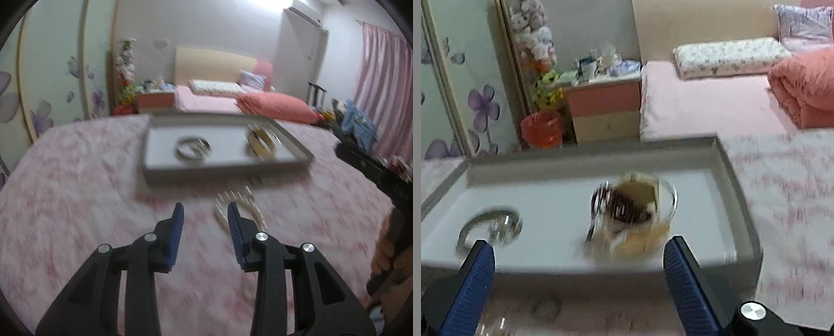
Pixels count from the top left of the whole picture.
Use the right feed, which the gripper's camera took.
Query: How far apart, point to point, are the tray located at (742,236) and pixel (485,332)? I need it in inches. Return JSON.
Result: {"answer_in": 8.5}
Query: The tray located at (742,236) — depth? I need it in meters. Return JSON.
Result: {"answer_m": 0.273}
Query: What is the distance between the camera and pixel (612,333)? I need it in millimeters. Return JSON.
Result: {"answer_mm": 218}
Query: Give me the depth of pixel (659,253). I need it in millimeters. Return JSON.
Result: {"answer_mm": 283}
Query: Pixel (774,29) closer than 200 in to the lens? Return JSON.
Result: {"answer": true}
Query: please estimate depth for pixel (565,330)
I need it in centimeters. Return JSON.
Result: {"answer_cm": 22.2}
